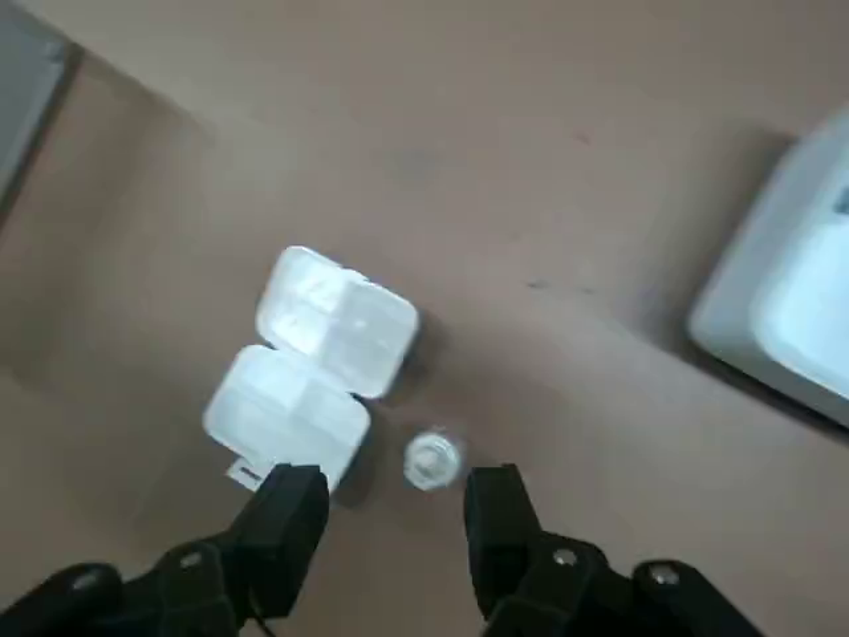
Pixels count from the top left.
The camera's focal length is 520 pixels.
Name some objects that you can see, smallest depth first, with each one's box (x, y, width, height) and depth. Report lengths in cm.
- white plastic device: [688, 111, 161, 315], 21.8 cm
- white plastic device: [204, 247, 214, 244], 35.7 cm

